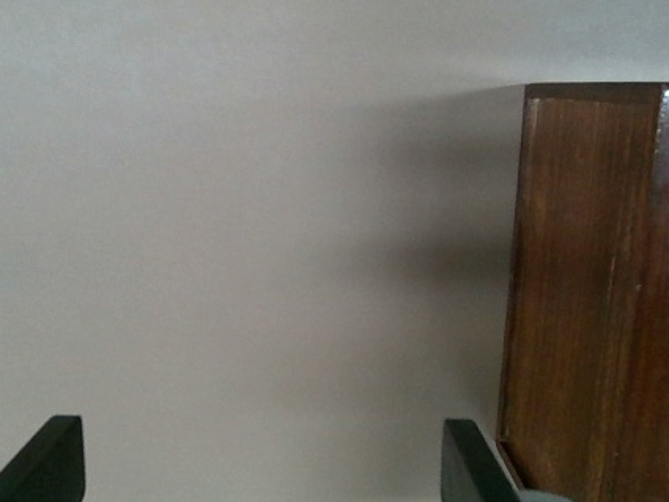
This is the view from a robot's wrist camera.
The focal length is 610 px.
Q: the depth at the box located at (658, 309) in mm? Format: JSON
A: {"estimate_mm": 358}
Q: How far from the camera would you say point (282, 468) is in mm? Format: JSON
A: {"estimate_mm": 616}
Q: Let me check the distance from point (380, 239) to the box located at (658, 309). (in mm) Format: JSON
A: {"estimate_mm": 251}
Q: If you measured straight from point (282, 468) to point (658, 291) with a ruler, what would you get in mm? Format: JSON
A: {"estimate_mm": 401}
